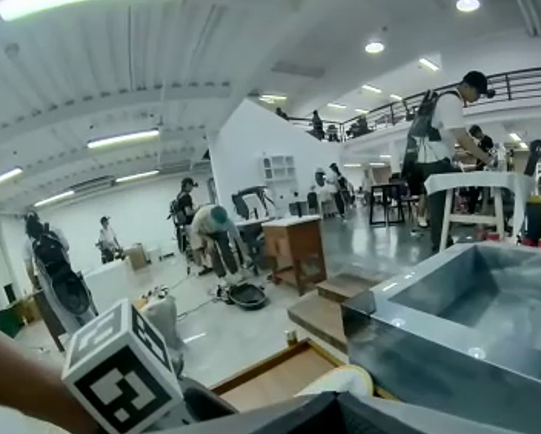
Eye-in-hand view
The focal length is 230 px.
(1) What's the depth to the surface at [454, 314]?
Solution: 0.36 meters.
(2) Tell me if the surface at [417, 247] is nearer to the camera than 1 meter. (yes/no)
Solution: No.
(3) For this photo, is the surface at [363, 253] or the surface at [242, 99] closer to the camera?
Solution: The surface at [363, 253].
(4) Check if the surface at [534, 206] is closer to camera than the surface at [418, 320]. (yes/no)
Solution: No.
(5) The surface at [428, 151] is how far from the camera?
Solution: 1.68 meters.
(6) Distance between the surface at [428, 151] and the surface at [418, 320] please
Solution: 1.97 meters.
(7) Can you measure the surface at [363, 253] to the surface at [417, 247]?
Solution: 0.63 meters.
(8) I'd like to know the distance between the surface at [242, 99] and the surface at [534, 206].
Solution: 4.01 meters.
